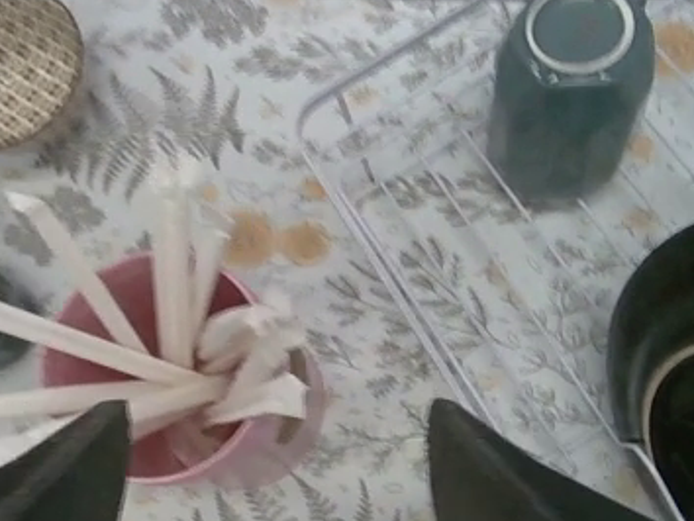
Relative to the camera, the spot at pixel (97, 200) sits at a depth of 52.6 cm.
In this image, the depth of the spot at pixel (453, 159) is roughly 50.2 cm.
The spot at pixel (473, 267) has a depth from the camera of 48.0 cm.
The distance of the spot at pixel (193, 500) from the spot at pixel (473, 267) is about 22.4 cm.
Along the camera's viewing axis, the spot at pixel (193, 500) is 45.9 cm out.
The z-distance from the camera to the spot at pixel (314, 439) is 45.3 cm.
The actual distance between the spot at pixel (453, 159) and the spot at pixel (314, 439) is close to 19.7 cm.
